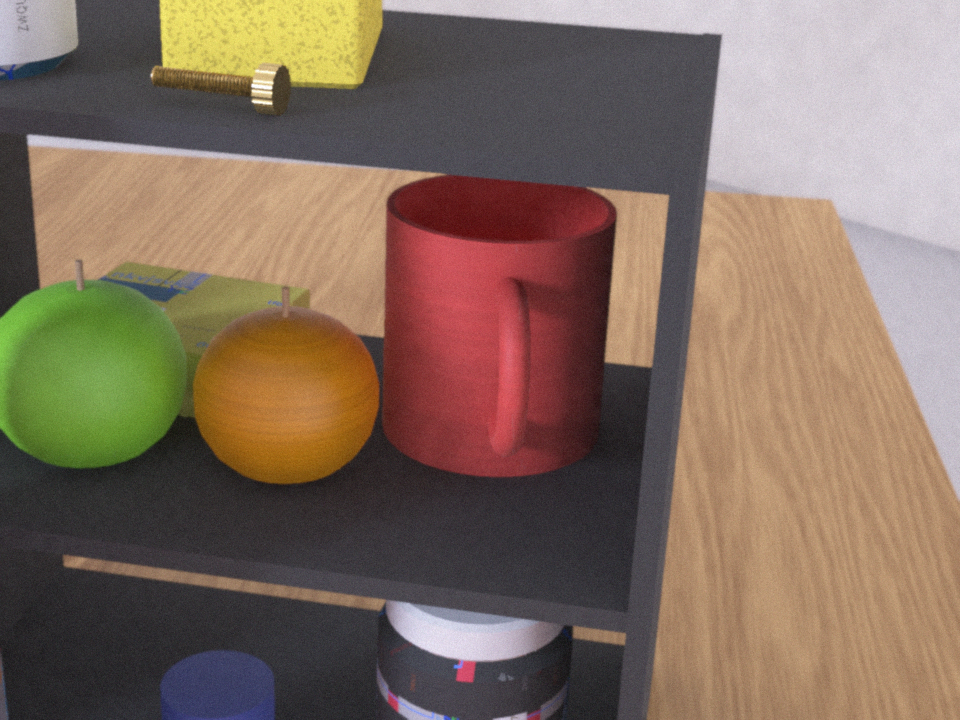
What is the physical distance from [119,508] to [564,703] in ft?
0.566

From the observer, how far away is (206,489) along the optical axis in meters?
0.496

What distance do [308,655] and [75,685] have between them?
0.099 m

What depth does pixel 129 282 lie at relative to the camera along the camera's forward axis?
1.953 ft

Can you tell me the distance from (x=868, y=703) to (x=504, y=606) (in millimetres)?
266

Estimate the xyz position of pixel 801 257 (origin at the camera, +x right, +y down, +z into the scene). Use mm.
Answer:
(259, -83, 1178)

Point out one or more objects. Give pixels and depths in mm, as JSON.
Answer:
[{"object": "mug", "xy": [462, 317], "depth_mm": 490}]

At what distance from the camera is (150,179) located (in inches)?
50.99

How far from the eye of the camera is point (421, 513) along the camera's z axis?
48.7 centimetres

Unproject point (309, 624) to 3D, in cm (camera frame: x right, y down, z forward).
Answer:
(-7.8, 12.0, 66.5)

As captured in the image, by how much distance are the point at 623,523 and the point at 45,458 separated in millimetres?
194

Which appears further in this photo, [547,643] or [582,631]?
[582,631]

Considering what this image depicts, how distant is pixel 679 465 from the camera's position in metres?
0.839

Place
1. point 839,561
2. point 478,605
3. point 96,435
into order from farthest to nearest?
point 839,561 > point 96,435 > point 478,605

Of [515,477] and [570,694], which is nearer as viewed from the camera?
[515,477]

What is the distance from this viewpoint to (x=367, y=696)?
61.9 cm

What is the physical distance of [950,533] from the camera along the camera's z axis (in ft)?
2.563

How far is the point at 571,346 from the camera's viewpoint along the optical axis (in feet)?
1.648
